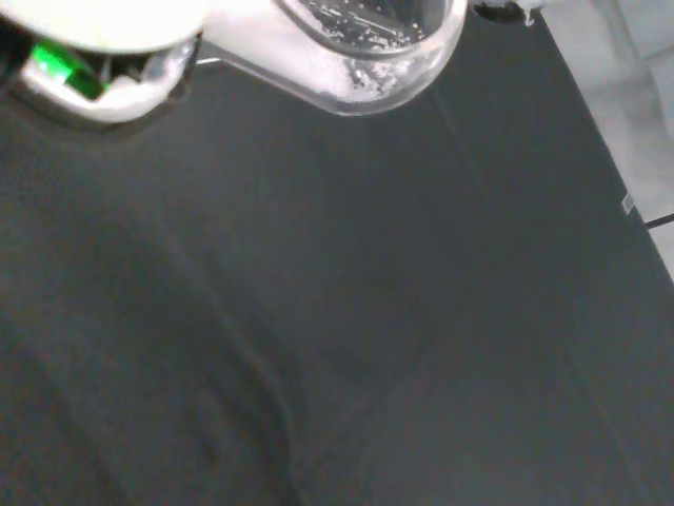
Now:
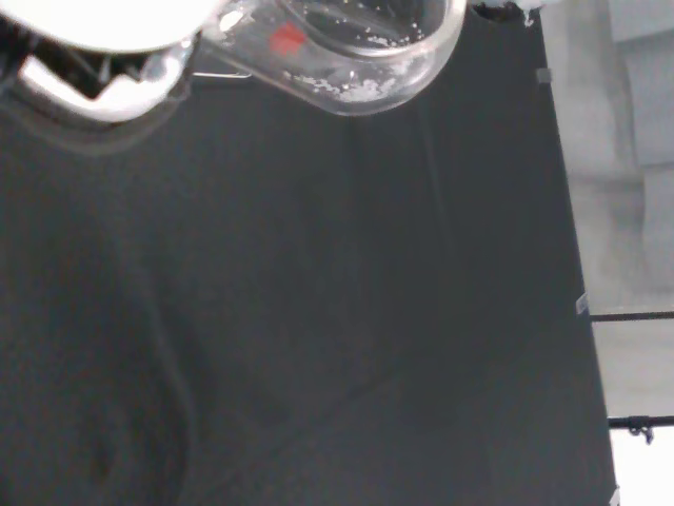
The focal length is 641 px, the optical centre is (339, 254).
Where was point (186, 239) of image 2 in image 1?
[224, 223]
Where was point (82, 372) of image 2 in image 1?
[164, 368]
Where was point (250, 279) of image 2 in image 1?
[295, 249]
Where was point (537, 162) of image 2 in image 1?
[541, 76]
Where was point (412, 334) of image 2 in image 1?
[467, 269]
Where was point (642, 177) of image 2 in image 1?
[649, 70]
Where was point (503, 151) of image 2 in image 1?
[504, 72]
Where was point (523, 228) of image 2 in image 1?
[547, 143]
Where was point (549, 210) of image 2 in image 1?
[566, 120]
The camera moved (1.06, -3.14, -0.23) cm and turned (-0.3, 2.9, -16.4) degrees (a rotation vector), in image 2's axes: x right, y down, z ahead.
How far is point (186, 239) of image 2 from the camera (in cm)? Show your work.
In image 1: (224, 223)
Lens distortion: small
Without the rotation = (224, 223) rotated by (0.3, -2.9, 16.4) degrees = (205, 183)
Parallax in y = 183 - 239 = -56 px
Pixels from centre = 183 - 254 = -71 px
Depth = (focal length * move down - pixels from centre * move ahead) / parallax = (641 * (-3.14) - (-71) * (-0.23)) / (-56) = (-2012.74 - 16.33) / (-56) = -2029.07 / (-56) = 36.2 cm
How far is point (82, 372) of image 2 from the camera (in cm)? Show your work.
In image 1: (164, 368)
Lens distortion: small
Without the rotation = (164, 368) rotated by (0.3, -2.9, 16.4) degrees = (104, 307)
Parallax in y = 307 - 372 = -65 px
Pixels from centre = 307 - 254 = 53 px
Depth = (focal length * move down - pixels from centre * move ahead) / parallax = (641 * (-3.14) - 53 * (-0.23)) / (-65) = (-2012.74 - (-12.19)) / (-65) = -2000.55 / (-65) = 30.8 cm
